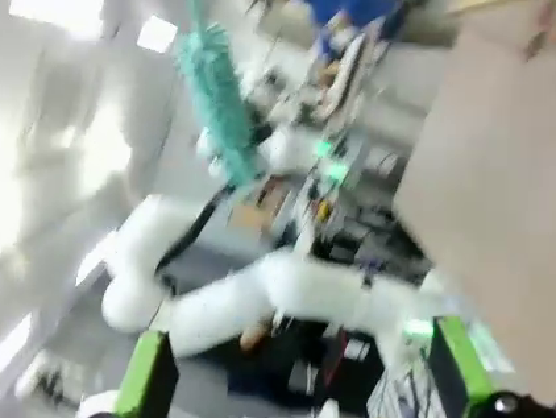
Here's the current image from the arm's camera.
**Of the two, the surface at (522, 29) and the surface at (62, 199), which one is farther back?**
surface at (62, 199)

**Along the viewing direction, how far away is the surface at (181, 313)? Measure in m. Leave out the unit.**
0.9

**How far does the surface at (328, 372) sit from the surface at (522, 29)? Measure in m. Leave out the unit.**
2.1

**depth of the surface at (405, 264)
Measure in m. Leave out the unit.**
2.5

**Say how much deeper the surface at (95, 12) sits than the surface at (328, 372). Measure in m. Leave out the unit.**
0.6

